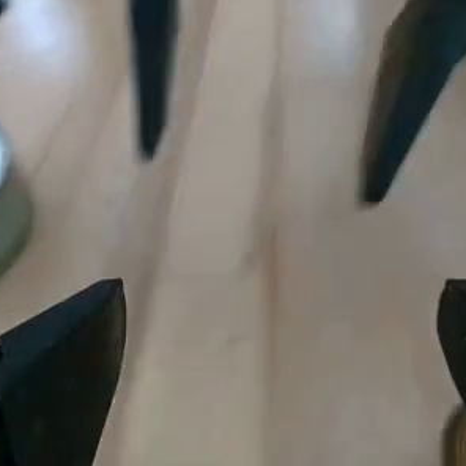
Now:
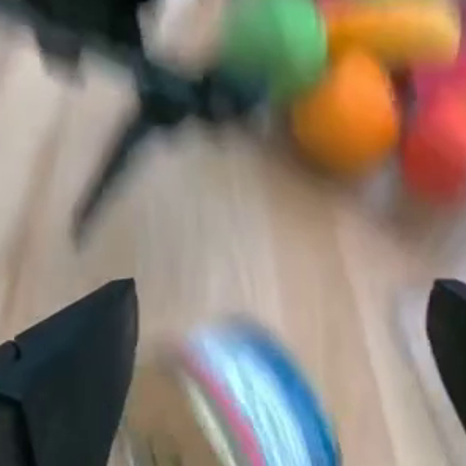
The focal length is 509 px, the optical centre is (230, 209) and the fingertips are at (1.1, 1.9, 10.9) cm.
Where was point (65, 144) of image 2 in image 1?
[292, 85]
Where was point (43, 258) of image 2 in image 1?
[299, 233]
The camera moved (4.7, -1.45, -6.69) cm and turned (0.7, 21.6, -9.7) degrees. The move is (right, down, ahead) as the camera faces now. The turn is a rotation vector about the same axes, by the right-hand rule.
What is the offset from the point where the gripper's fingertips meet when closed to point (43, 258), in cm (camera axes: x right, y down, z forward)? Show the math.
Match in image 1: (299, 233)
Lens distortion: small
With the camera's turn undone = (299, 233) rotated by (-0.7, -21.6, 9.7) degrees = (99, 235)
Shift in x = 99 - 43 = 56 px
Pixels from centre = 99 - 230 = -131 px
Depth = (focal length * move right - pixels from centre * move ahead) / shift = (509 * 4.7 - (-131) * (-6.69)) / 56 = (2392.3 - 876.39) / 56 = 1515.91 / 56 = 27.1 cm
Right of the camera = (x - centre x) * depth / focal length = (43 - 230) * 27.1 / 509 = -10.0 cm
Down from the camera = (y - centre y) * depth / focal length = (258 - 209) * 27.1 / 509 = 2.6 cm
From the fingertips = (right, down, depth) - fingertips = (-10.0, 2.6, 27.1) - (1.1, 1.9, 10.9) = (-11.1, 0.7, 16.2) cm
If I closed now, would that point be between the fingertips? no
